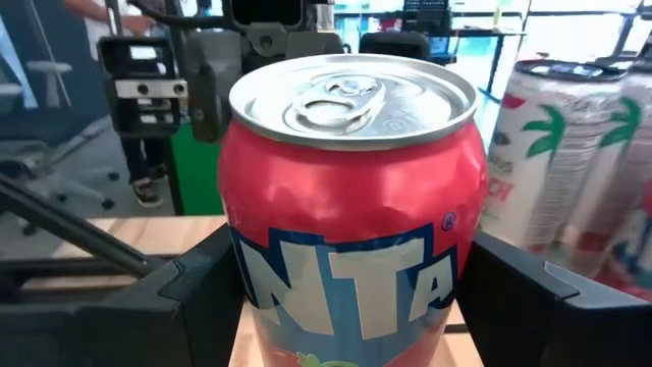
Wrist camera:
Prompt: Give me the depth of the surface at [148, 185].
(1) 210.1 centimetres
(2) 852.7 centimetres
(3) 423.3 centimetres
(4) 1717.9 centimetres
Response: 1

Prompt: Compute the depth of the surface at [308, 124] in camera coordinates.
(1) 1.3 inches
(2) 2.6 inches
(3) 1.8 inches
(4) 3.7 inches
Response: 2

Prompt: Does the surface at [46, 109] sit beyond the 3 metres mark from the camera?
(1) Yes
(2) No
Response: 2

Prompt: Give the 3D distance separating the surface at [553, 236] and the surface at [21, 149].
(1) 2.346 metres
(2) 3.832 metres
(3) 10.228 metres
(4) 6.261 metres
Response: 1

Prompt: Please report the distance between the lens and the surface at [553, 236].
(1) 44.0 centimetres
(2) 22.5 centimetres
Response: 2

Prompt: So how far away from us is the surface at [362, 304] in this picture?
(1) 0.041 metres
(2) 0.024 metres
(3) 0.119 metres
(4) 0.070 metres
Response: 4

